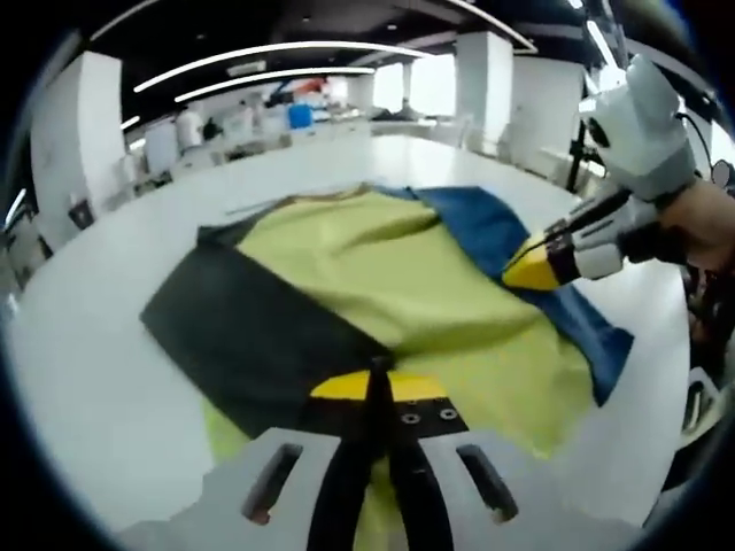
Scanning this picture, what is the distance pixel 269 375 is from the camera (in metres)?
0.116

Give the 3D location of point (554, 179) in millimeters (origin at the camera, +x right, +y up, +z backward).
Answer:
(1412, 710, -1458)

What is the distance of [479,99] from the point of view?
10.232 feet

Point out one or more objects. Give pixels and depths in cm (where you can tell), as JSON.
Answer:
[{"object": "dark grey sleeve", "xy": [241, 321], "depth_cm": 14.2}, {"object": "blue sleeve", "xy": [494, 230], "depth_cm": 21.5}, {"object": "yellow-green garment", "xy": [391, 276], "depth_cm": 19.7}, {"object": "white table", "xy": [92, 379]}]

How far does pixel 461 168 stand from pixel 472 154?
9.88 inches

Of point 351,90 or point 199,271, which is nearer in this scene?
point 199,271

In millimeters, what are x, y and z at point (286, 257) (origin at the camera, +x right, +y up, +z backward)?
(-83, 11, -216)

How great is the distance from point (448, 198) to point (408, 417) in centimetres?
26.5

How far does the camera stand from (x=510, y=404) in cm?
10.7

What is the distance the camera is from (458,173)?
0.478 meters

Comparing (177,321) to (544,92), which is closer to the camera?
(177,321)

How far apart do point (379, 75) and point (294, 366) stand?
22.889 feet

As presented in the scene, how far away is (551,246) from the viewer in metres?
0.134

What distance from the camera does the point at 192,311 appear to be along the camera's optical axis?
0.148 metres

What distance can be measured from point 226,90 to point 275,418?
22.368 ft

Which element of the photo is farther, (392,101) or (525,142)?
(392,101)

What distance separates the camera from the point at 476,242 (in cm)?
21.5

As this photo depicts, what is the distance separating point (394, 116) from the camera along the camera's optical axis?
2306 mm
